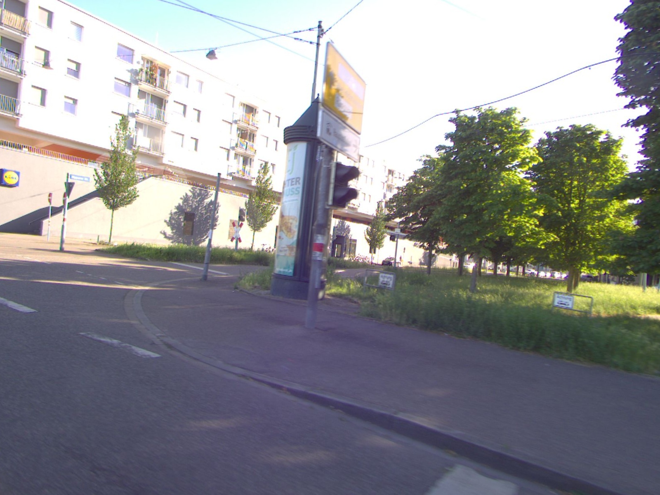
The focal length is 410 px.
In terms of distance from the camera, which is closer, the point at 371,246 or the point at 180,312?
the point at 180,312

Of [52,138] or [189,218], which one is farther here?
[189,218]

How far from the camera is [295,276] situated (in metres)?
10.6

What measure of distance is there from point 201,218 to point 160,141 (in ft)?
26.7

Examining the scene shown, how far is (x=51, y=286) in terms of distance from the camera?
9.35m

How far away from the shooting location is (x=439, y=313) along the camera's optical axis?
8236mm

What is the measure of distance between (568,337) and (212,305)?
7.09 metres

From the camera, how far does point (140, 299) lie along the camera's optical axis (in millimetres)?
9282

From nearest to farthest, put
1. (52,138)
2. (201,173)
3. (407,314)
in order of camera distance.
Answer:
1. (407,314)
2. (52,138)
3. (201,173)

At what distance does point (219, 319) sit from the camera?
7.88 m

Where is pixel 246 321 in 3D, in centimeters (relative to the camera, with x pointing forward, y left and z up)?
(787, 162, -138)

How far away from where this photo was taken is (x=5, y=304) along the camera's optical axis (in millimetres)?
7062

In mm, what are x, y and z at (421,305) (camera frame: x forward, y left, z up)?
(9290, -2112, -1292)

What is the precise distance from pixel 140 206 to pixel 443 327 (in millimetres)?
32051

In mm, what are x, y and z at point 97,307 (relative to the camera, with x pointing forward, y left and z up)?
(7859, 4469, -1117)

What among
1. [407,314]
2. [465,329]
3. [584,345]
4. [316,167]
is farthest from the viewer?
[316,167]

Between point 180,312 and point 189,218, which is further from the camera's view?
point 189,218

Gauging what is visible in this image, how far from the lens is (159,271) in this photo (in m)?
16.2

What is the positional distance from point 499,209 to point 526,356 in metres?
9.88

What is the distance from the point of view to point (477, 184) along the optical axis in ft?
53.7

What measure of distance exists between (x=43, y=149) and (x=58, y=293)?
33278 millimetres

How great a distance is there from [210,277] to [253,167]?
33.6 metres

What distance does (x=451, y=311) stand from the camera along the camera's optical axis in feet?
27.2
